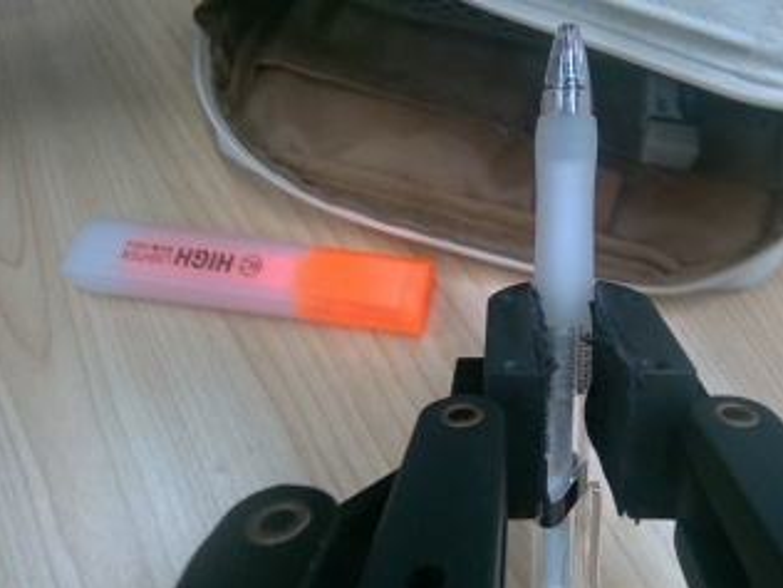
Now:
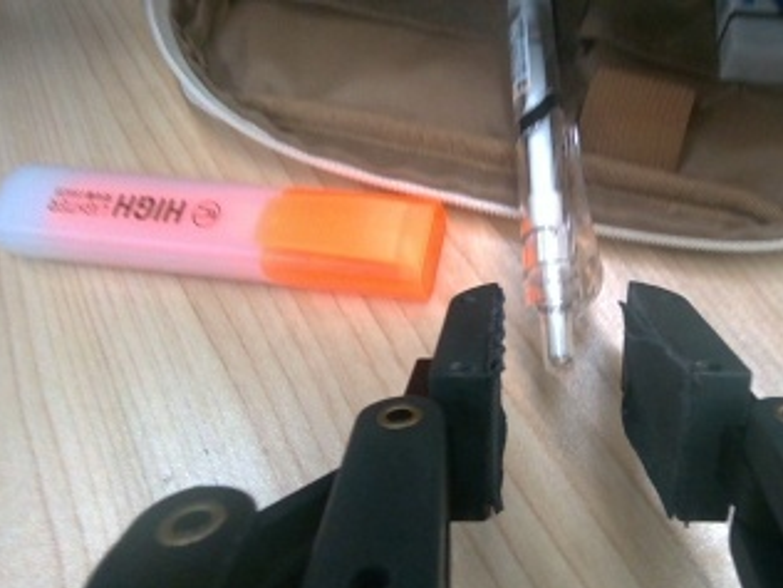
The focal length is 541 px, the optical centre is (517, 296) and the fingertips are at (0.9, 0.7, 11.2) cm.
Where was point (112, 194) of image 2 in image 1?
[173, 247]
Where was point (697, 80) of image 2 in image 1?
[625, 162]
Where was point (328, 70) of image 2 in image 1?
[340, 135]
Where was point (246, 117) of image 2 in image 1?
[276, 171]
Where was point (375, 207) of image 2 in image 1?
[384, 265]
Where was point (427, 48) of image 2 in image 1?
[418, 122]
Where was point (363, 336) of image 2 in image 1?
[371, 361]
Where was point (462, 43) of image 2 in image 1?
[447, 118]
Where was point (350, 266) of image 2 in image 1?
[364, 309]
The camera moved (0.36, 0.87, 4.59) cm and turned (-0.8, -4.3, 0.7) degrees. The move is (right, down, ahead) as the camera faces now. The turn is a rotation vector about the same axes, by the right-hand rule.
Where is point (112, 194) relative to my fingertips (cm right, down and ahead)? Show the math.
Match in image 1: (173, 247)
Lens distortion: small
Without the rotation = (173, 247) rotated by (0.8, 4.3, -0.7) degrees = (227, 245)
Disparity in x = 227 − 112 = 115 px
Pixels from centre = 227 − 517 = -290 px
Depth = (focal length × move right − pixels from centre × move ahead) / disparity = (541 × 0.36 − (-290) × 4.59) / 115 = (194.76 − (-1331.1)) / 115 = 1525.86 / 115 = 13.3 cm
Right of the camera = (x − centre x) × depth / focal length = (112 − 517) × 13.3 / 541 = -10.0 cm
Down from the camera = (y − centre y) × depth / focal length = (194 − 296) × 13.3 / 541 = -2.5 cm
Offset = (right, down, depth) − fingertips = (-10.0, -2.5, 13.3) − (0.9, 0.7, 11.2) = (-10.9, -3.2, 2.1) cm
Would the fingertips close on that exact spot? no
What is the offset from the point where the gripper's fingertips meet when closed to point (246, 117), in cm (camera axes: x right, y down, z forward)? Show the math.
Match in image 1: (276, 171)
Lens distortion: small
Without the rotation = (276, 171) rotated by (0.8, 4.3, -0.7) degrees = (321, 170)
Disparity in x = 321 − 246 = 75 px
Pixels from centre = 321 − 517 = -196 px
Depth = (focal length × move right − pixels from centre × move ahead) / disparity = (541 × 0.36 − (-196) × 4.59) / 75 = (194.76 − (-899.64)) / 75 = 1094.4 / 75 = 14.6 cm
Right of the camera = (x − centre x) × depth / focal length = (246 − 517) × 14.6 / 541 = -7.3 cm
Down from the camera = (y − centre y) × depth / focal length = (117 − 296) × 14.6 / 541 = -4.8 cm
Offset = (right, down, depth) − fingertips = (-7.3, -4.8, 14.6) − (0.9, 0.7, 11.2) = (-8.2, -5.5, 3.4) cm
Would the fingertips close on that exact spot? no
